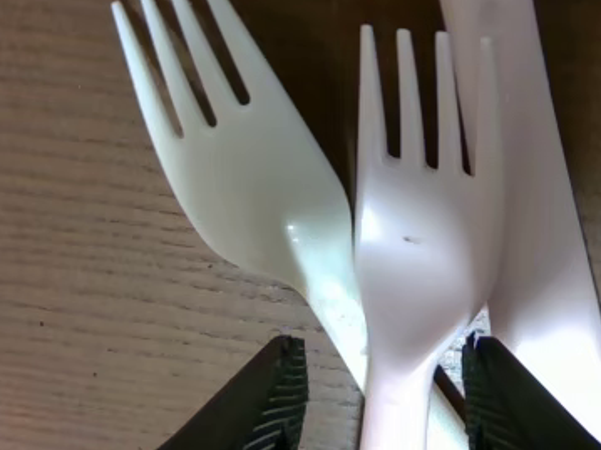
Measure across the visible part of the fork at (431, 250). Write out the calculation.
Actual size ≈ 2.4 cm
Opposite edges: (355, 249), (497, 252)
Size in pixels = √((497 - 355)² + (252 - 249)²) = 142 px
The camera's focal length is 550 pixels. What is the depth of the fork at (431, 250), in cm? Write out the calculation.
Distance = focal length × actual size / size in pixels = 550 × 2.4 / 142 = 9.3 cm
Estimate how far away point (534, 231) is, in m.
0.093
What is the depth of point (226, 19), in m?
0.087
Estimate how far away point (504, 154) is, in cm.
8.7
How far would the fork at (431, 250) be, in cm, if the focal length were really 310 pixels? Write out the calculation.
Distance = focal length × actual size / size in pixels = 310 × 2.4 / 142 = 5.2 cm
